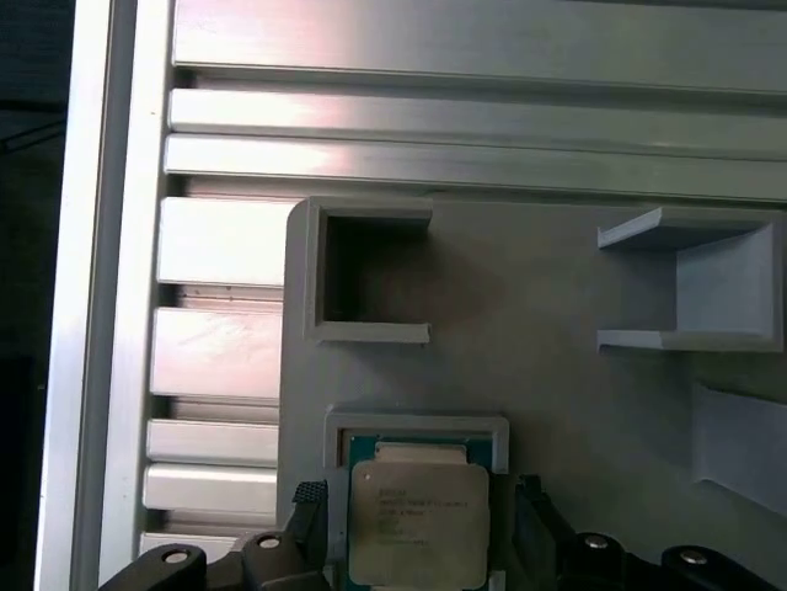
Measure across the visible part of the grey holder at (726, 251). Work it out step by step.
Real span ≈ 3.7 cm
Edges: (690, 209), (690, 350)
Span in pixels = 350 − 209 = 141 px
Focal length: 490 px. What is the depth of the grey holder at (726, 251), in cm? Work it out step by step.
Distance from the camera = focal length × real span / span in pixels = 490 × 3.7 / 141 = 12.9 cm
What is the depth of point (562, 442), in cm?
16.5
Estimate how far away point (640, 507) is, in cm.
16.4
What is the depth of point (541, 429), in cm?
16.5
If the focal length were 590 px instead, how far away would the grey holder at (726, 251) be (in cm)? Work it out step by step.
Distance from the camera = focal length × real span / span in pixels = 590 × 3.7 / 141 = 15.5 cm
